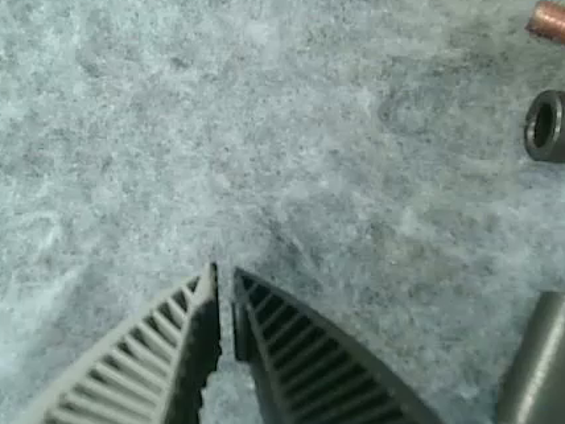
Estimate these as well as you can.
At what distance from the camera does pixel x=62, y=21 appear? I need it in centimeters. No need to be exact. 16 cm.
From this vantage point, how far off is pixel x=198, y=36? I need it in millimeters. 161 mm.
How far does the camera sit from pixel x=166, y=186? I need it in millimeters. 155 mm.
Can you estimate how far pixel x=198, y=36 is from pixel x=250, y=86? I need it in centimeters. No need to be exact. 2 cm.
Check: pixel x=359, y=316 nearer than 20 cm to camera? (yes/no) Yes.
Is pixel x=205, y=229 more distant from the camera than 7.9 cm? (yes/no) Yes.
